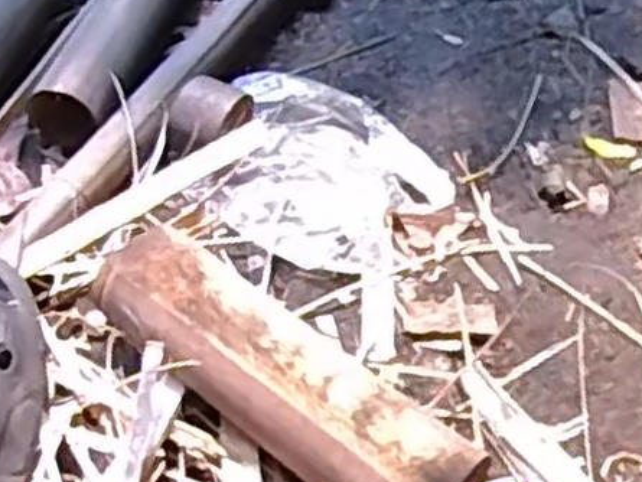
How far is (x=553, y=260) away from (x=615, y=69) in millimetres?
232

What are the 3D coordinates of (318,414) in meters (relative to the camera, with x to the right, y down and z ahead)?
(-0.002, 0.109, 0.670)

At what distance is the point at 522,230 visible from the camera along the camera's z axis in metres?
0.886

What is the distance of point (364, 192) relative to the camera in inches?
35.10

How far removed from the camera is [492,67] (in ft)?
3.297

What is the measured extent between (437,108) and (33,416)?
463mm

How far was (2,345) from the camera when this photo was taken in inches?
27.09

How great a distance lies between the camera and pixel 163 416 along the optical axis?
722 millimetres

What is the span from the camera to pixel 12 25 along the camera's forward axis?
916 millimetres

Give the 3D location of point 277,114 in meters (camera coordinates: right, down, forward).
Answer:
(-0.038, -0.108, 0.915)

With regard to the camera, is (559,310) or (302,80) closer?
(559,310)

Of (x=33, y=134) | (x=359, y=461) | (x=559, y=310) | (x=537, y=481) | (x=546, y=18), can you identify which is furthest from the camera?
(x=546, y=18)

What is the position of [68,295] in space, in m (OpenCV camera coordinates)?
(-0.192, 0.041, 0.798)

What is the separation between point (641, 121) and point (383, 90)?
22.2cm

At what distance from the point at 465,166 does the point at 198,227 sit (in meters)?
0.239

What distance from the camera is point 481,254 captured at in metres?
0.864

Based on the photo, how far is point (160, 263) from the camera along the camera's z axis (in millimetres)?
750

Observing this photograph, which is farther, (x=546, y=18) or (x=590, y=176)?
(x=546, y=18)

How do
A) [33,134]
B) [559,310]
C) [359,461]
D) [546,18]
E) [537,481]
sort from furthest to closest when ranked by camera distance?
[546,18] > [33,134] > [559,310] > [537,481] > [359,461]

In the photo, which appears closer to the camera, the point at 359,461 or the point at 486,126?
the point at 359,461

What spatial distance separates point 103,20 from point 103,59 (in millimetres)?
57

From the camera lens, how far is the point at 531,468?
2.457 feet

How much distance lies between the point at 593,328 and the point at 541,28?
0.341 meters
